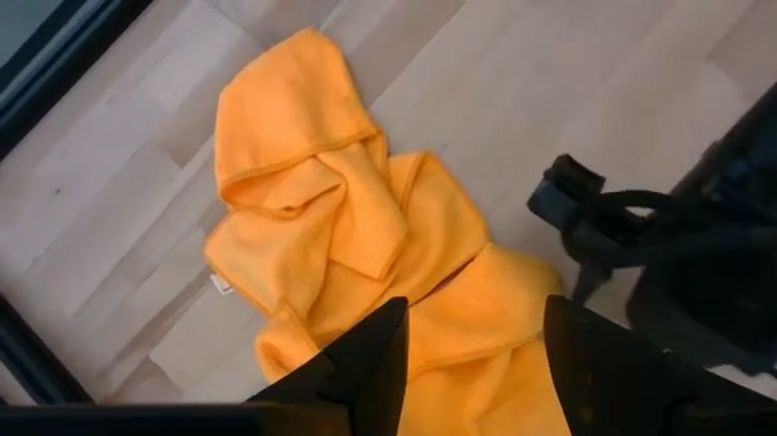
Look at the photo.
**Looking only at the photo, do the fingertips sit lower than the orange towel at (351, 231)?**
Yes

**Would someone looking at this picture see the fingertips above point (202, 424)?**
Yes

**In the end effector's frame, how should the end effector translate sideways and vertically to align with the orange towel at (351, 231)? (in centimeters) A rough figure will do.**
7 cm left, then 5 cm down

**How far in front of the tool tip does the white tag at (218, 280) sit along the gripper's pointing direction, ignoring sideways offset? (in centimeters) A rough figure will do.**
23 cm

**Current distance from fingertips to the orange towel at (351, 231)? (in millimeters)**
243 mm

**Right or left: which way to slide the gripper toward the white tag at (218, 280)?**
Left

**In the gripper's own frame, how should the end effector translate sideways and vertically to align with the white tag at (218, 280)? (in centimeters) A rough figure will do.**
19 cm left, then 10 cm down

